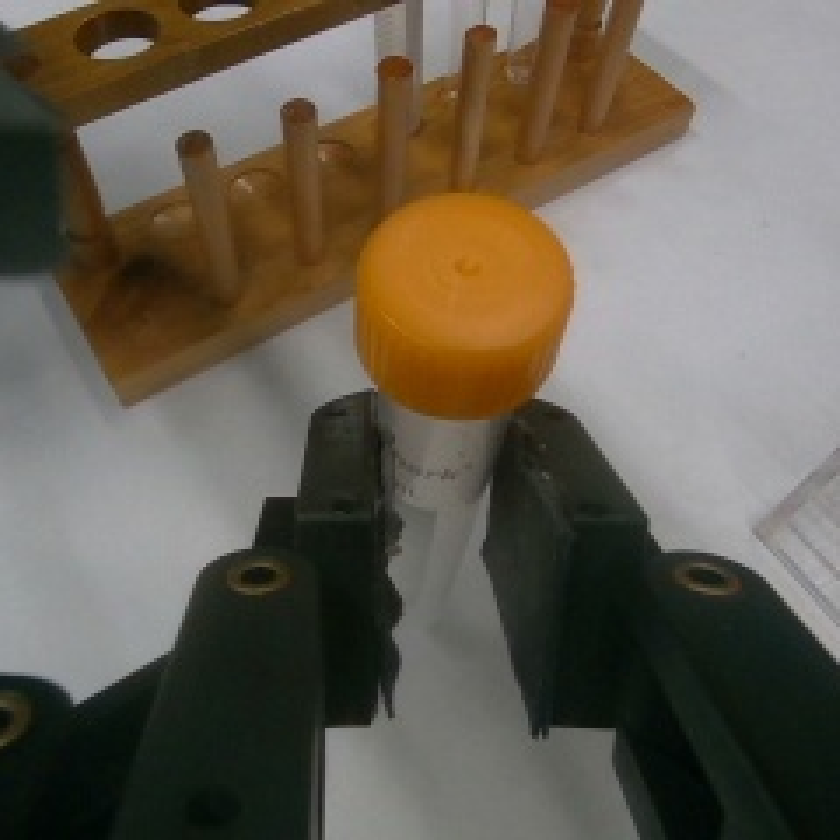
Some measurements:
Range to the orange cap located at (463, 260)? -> ~2.3 in
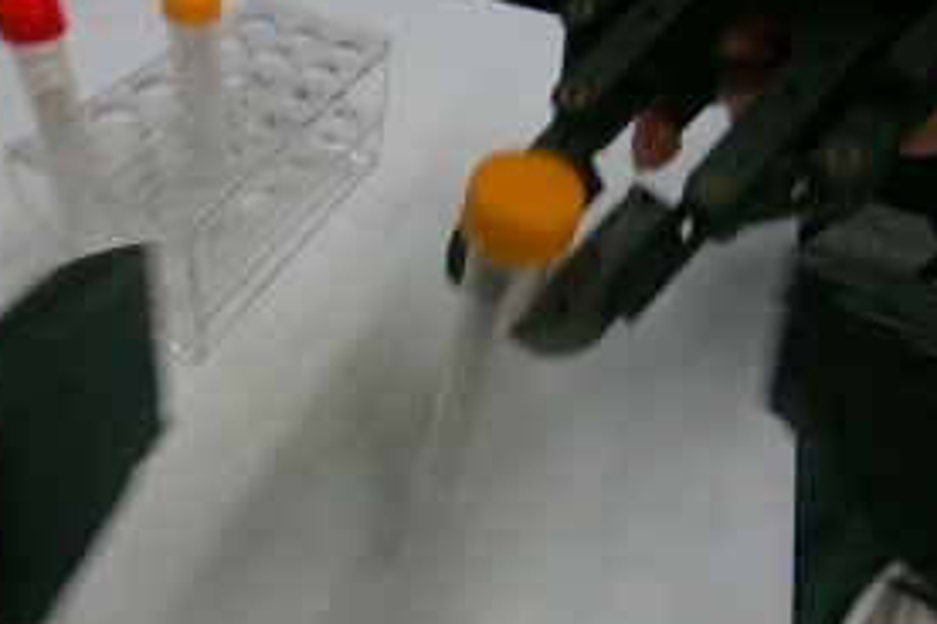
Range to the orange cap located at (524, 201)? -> ~5.1 in
